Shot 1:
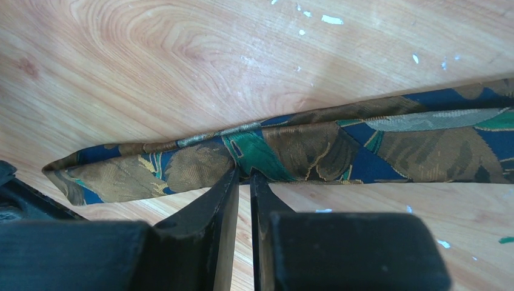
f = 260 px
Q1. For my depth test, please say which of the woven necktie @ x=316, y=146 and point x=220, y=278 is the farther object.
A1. The woven necktie @ x=316, y=146.

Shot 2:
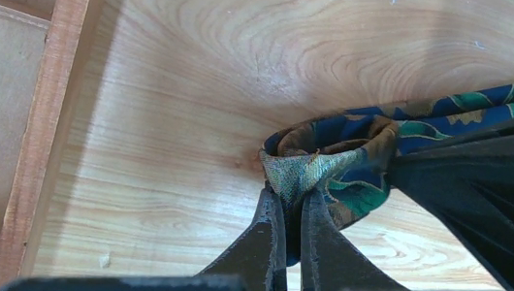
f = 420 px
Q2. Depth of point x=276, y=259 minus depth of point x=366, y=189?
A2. About -7.4 cm.

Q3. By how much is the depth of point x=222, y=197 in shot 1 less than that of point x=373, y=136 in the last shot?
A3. 7.1 cm.

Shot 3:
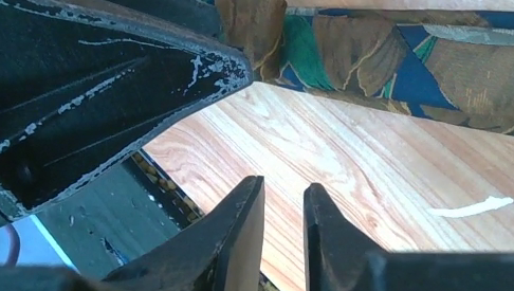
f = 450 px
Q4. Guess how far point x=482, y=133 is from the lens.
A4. About 16.7 cm.

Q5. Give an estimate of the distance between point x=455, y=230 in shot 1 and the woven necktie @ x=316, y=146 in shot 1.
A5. About 8.4 cm.

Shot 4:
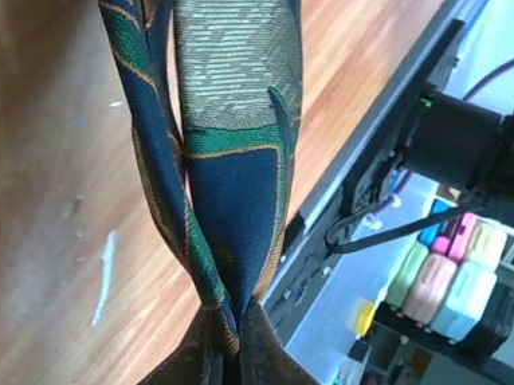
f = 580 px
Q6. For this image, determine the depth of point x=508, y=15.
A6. About 69.4 cm.

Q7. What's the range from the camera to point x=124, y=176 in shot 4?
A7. About 16.1 cm.

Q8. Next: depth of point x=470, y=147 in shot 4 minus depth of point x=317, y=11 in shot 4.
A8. About 18.7 cm.

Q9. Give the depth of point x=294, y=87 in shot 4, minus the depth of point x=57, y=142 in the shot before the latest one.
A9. -2.0 cm.

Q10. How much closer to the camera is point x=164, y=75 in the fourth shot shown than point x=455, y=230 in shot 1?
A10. 2.3 cm.

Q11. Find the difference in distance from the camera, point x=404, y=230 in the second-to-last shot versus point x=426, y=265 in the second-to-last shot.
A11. About 16.5 cm.

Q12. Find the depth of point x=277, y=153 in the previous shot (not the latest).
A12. About 23.1 cm.

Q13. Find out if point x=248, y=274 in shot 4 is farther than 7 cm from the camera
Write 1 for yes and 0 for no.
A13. 1

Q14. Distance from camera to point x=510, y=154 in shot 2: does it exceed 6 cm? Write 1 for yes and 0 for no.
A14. 1

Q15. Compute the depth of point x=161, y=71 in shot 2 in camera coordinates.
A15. About 16.8 cm.

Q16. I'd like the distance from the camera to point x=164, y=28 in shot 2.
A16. About 16.4 cm.

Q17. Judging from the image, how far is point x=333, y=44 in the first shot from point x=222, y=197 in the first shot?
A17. About 8.1 cm.

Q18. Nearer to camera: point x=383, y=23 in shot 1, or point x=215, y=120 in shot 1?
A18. Point x=383, y=23 in shot 1.

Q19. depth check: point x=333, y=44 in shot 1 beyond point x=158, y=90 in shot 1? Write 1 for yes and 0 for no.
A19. 0

